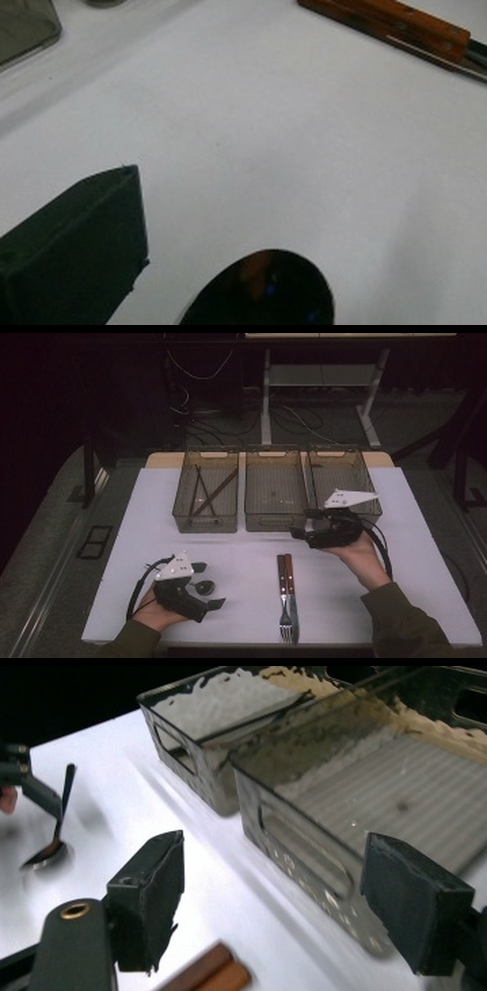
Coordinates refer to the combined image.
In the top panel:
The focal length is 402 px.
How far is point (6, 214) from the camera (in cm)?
13.1
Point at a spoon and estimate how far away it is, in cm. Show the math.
Position in the image: (250, 320)
Edge pixels: (185, 312), (332, 312)
Apparent size = 332 − 185 = 147 px
Actual size ≈ 4.1 cm
Depth = focal length × actual size / apparent size = 402 × 4.1 / 147 = 11.2 cm
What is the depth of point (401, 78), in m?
0.205
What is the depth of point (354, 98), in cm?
19.0
